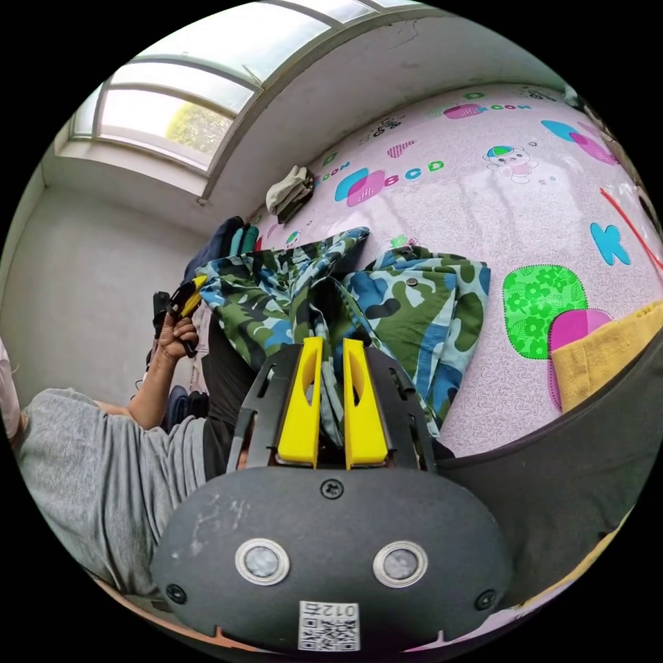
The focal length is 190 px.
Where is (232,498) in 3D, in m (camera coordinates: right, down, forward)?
(-0.026, 0.044, 0.036)

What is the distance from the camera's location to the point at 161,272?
5.781 ft

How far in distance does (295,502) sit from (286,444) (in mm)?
23

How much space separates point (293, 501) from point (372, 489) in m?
0.02

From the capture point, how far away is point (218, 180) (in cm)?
107.3

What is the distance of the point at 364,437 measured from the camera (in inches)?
2.44

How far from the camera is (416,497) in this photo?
3.8cm

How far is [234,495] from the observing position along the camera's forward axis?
3.7 cm

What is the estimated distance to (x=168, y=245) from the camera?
1755 millimetres

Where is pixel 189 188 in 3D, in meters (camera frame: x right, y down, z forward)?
(-1.342, -1.373, 1.256)

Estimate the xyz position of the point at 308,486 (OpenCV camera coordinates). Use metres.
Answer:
(-0.006, 0.041, 0.042)

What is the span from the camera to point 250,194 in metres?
1.25

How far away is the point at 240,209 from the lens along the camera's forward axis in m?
1.41

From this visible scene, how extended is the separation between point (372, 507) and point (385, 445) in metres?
0.02

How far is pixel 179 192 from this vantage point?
3.913 ft
